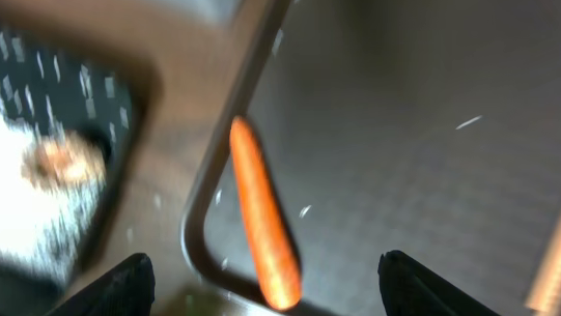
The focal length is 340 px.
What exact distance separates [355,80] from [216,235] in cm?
16.2

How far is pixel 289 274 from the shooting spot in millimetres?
254

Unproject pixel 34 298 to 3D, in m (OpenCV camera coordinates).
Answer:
(-0.193, 0.111, 0.256)

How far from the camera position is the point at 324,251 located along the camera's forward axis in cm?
26.4

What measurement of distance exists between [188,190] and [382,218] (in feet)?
0.500

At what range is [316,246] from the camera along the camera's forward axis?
26.4 centimetres

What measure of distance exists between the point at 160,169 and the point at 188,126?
41mm

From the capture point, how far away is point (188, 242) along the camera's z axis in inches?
10.30

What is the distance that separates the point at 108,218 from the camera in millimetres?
267

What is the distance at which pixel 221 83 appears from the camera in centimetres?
26.2

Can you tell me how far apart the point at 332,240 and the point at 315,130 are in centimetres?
8.7

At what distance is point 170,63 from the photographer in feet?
0.859

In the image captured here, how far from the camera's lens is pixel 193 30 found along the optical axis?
260 millimetres

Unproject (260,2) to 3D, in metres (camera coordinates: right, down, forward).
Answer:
(-0.015, -0.121, 0.257)

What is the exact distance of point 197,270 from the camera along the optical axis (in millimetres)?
262

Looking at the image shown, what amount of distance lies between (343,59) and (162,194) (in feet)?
0.580

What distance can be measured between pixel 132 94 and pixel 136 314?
0.689ft

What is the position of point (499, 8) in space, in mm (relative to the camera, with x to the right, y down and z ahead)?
(165, -113, 256)
